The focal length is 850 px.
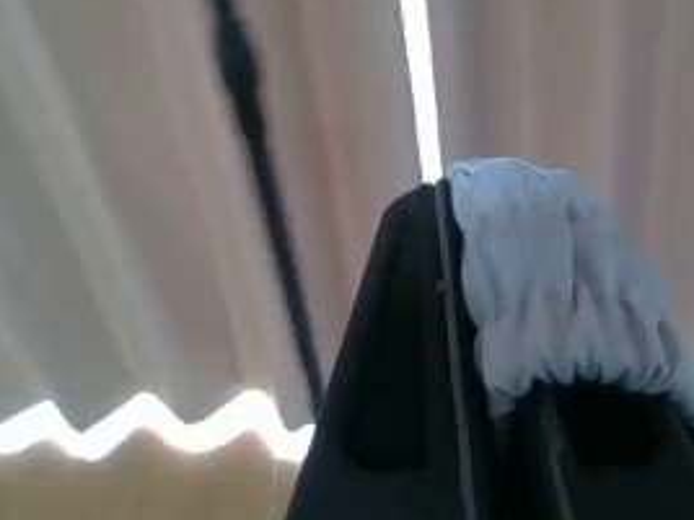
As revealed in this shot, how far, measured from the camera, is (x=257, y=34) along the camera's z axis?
0.951 metres

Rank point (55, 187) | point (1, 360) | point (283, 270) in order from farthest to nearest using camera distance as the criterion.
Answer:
1. point (1, 360)
2. point (55, 187)
3. point (283, 270)

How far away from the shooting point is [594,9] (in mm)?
909

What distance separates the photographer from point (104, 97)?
1.036 meters

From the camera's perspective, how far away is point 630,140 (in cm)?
102.3

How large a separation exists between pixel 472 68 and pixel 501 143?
10.1 centimetres

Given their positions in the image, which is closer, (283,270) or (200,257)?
(283,270)

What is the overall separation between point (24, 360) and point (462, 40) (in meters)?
0.898

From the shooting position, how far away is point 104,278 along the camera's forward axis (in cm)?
126.8

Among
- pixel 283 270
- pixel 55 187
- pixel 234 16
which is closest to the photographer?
pixel 234 16

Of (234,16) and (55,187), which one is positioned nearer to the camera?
(234,16)

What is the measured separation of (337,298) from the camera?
1239 millimetres

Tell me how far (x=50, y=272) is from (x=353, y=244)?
45.1 centimetres

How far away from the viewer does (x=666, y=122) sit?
1.002m

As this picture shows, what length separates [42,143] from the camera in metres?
1.100

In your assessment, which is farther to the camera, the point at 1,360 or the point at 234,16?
the point at 1,360

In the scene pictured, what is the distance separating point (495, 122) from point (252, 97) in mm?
362

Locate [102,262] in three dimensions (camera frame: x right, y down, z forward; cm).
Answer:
(-35.3, 0.4, 124.6)

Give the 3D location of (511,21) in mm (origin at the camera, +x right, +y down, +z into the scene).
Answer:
(185, -268, 934)

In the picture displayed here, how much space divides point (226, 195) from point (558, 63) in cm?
45.8

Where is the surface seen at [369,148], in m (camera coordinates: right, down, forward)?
(0.029, -0.142, 1.072)

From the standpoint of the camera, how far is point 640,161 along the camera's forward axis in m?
1.044

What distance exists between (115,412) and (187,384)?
16.1 centimetres
